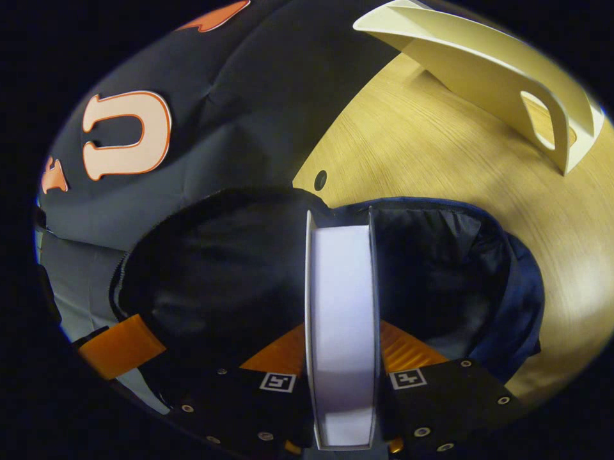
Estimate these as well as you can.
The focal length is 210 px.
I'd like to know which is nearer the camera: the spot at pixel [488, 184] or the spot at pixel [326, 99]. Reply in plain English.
Between the spot at pixel [488, 184] and the spot at pixel [326, 99], the one that comes first in depth is the spot at pixel [488, 184].
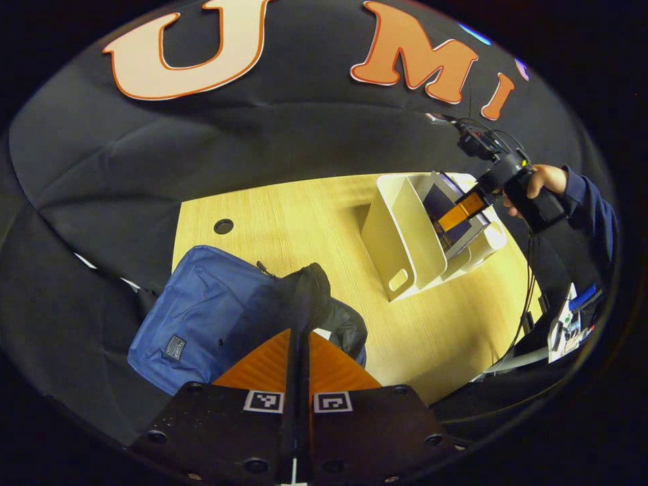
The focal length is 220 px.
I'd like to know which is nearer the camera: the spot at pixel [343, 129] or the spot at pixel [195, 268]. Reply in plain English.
Between the spot at pixel [343, 129] and the spot at pixel [195, 268], the one that comes first in depth is the spot at pixel [195, 268].
